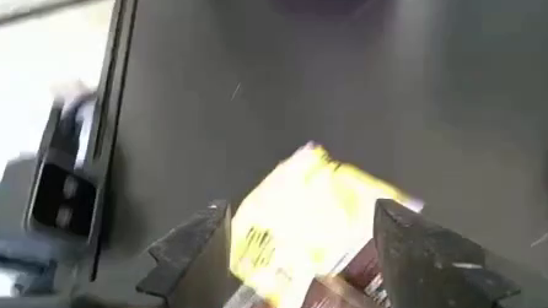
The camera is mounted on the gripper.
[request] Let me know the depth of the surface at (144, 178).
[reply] Maybe 249 millimetres.
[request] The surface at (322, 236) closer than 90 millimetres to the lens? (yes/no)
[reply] no
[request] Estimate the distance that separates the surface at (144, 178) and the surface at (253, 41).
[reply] That's roughly 119 millimetres.
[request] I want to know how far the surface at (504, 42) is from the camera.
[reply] About 226 millimetres.
